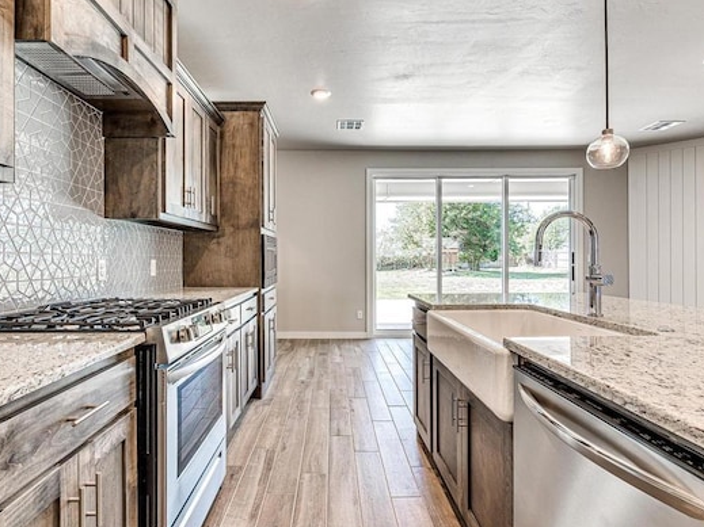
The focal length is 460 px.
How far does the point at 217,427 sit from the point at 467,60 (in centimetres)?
305

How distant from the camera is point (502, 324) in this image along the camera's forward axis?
2510mm

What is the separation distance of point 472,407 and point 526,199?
5.54m

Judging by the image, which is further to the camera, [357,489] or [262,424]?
[262,424]

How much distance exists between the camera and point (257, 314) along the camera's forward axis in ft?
12.1

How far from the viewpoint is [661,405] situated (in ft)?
2.56

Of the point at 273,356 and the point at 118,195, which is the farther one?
the point at 273,356

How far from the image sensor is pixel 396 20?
113 inches

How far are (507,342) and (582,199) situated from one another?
19.9 feet

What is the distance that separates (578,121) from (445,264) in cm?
243

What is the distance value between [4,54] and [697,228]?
23.9ft

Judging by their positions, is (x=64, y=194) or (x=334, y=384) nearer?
(x=64, y=194)

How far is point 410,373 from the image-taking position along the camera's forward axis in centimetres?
457

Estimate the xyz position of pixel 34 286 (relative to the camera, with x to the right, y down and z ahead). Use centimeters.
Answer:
(-130, 9, 183)

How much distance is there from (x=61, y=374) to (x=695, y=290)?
7.28 m

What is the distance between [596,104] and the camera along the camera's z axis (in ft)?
15.2

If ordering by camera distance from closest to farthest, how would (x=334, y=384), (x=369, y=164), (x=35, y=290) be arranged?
(x=35, y=290) → (x=334, y=384) → (x=369, y=164)

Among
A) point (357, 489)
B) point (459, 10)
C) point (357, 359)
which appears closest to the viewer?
point (357, 489)

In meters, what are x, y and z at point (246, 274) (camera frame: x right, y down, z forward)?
(-0.87, 0.09, 3.73)

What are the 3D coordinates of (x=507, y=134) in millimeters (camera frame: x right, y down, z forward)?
(1917, -1592, 5757)

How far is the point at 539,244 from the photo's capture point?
2.04 m

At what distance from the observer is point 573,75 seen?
3.85 m

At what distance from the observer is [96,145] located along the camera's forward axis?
234 centimetres
